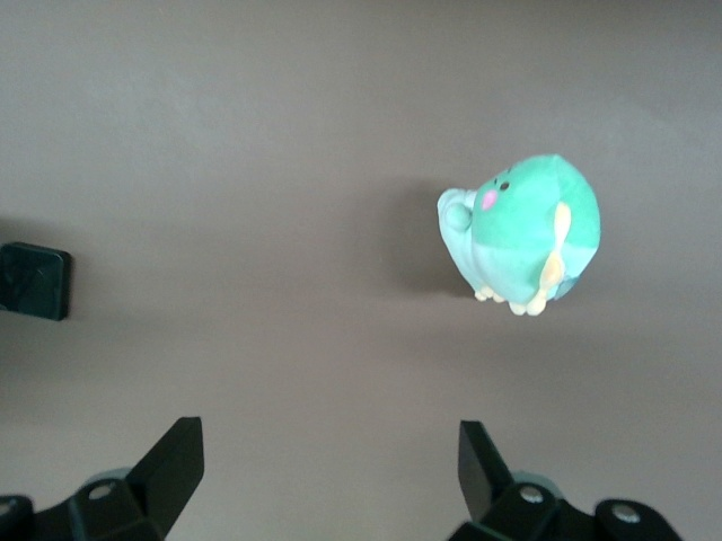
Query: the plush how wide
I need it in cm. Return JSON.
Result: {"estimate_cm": 11}
